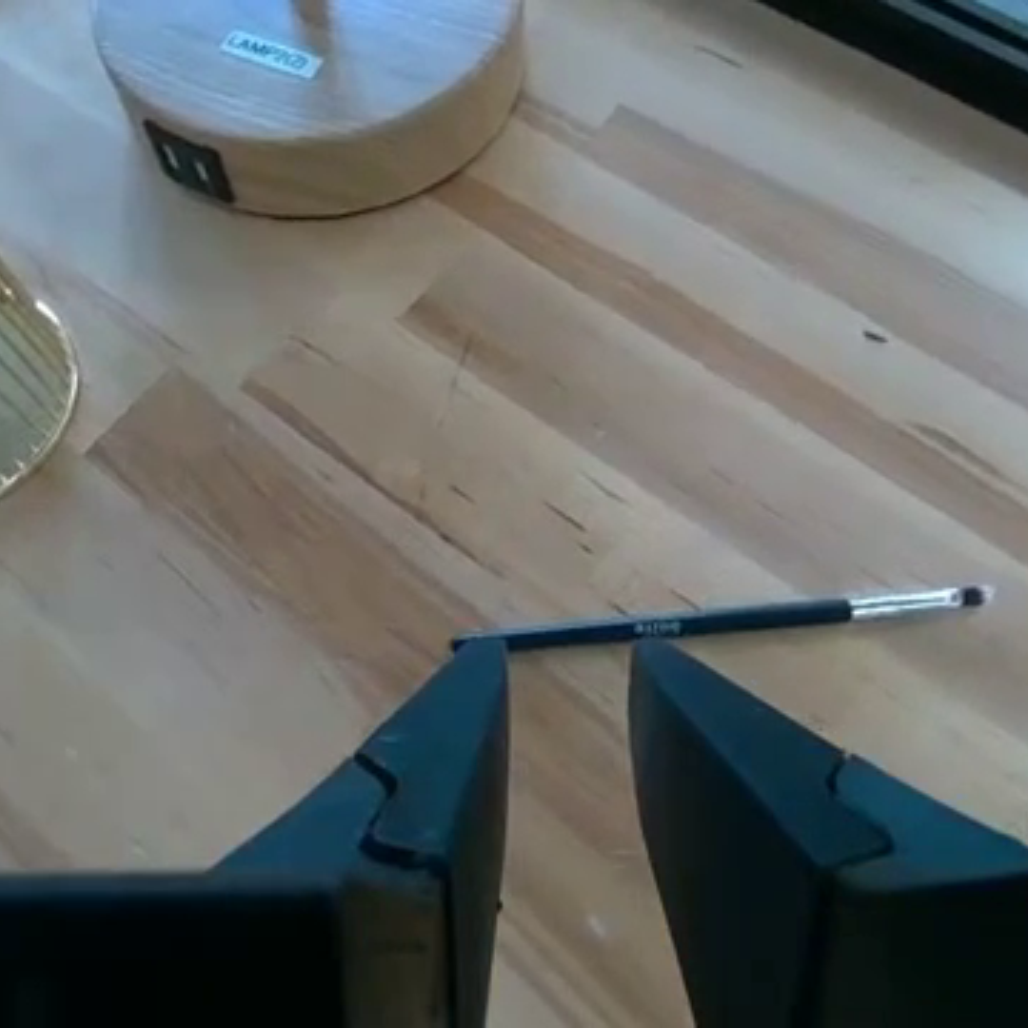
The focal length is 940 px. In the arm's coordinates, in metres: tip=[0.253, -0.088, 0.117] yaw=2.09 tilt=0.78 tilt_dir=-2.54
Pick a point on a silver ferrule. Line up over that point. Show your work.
Silver ferrule: at (906, 603)
Spot straight below the gripper: (583, 806)
Error right in the image: about 0.088 m
Error up in the image: about 0.052 m
Image right, in the arm's axes = (cos(yaw), sin(yaw)) = (cos(2.09), sin(2.09)) = (-0.496, 0.868)
Image up, in the arm's axes = (-sin(yaw), cos(yaw)) = (-0.868, -0.496)
Move = error right * image right + error up * image up = 0.088 * (-0.496, 0.868) + 0.052 * (-0.868, -0.496) = (-0.089, 0.051) m
Target = tip + move = (0.253, -0.088) + (-0.089, 0.051) = (0.164, -0.037) m
Distance to move = sqrt((-0.089)^2 + 0.051^2) = 0.103 m
Lined up before the move (within 0.02 m)? 0.103 >= 0.02, so no
